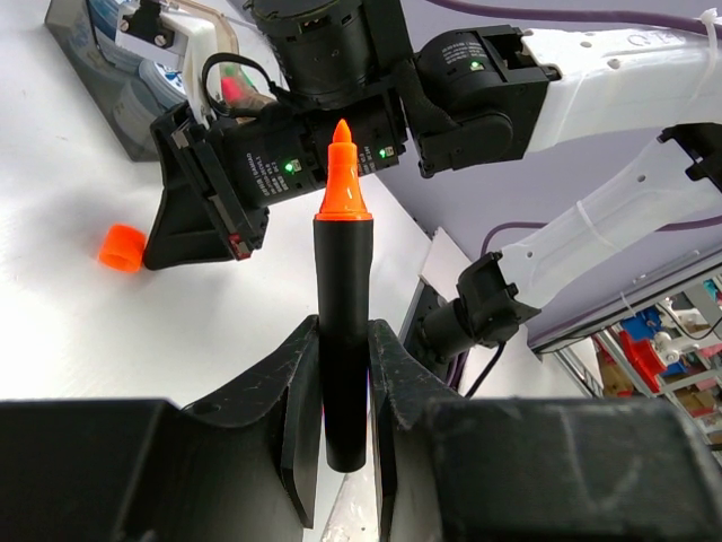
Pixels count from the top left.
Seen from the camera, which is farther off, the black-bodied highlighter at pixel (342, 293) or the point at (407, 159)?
the point at (407, 159)

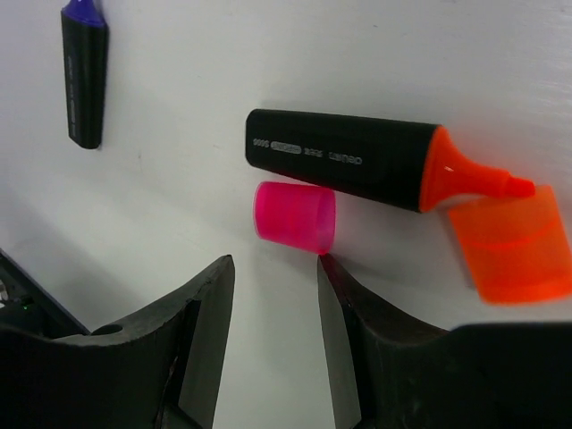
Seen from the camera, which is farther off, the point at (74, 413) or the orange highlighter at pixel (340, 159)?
the orange highlighter at pixel (340, 159)

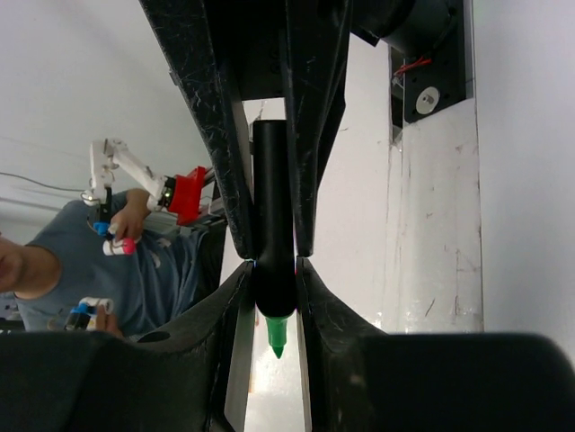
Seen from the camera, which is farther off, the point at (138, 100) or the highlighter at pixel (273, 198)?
the point at (138, 100)

